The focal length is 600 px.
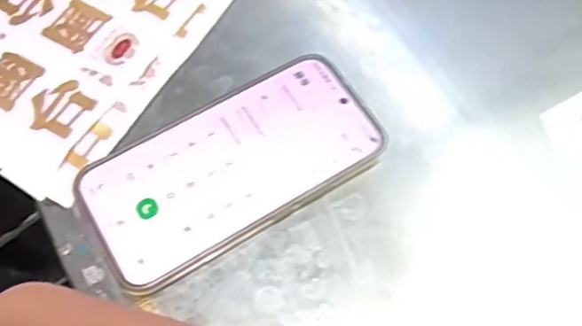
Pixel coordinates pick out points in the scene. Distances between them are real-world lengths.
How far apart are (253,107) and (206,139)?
0.106 feet

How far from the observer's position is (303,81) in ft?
1.121

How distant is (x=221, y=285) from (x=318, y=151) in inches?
3.41

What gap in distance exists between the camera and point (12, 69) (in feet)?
1.123

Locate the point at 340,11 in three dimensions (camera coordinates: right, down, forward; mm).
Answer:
(31, -95, 376)

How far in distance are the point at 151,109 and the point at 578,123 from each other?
0.810 ft

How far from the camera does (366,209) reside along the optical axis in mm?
322

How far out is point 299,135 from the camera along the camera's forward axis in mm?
326

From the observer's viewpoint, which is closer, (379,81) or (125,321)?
(125,321)

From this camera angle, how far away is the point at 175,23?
0.364 m

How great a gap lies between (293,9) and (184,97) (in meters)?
0.091

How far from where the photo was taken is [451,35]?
372 millimetres

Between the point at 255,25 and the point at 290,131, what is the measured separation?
8.7 cm

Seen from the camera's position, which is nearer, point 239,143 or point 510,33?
point 239,143

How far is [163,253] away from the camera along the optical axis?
11.74 inches

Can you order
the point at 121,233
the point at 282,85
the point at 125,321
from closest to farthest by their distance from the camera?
the point at 125,321
the point at 121,233
the point at 282,85

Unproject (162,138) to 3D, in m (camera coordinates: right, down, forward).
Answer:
(-0.069, -0.013, 0.322)

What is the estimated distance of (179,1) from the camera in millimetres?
370

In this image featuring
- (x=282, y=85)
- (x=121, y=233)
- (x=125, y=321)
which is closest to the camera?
(x=125, y=321)

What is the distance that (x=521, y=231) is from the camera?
0.321 metres

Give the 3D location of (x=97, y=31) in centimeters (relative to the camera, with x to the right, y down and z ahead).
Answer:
(-11.5, -7.8, 35.6)

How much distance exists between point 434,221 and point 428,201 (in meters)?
0.012

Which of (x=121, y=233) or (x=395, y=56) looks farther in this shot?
(x=395, y=56)
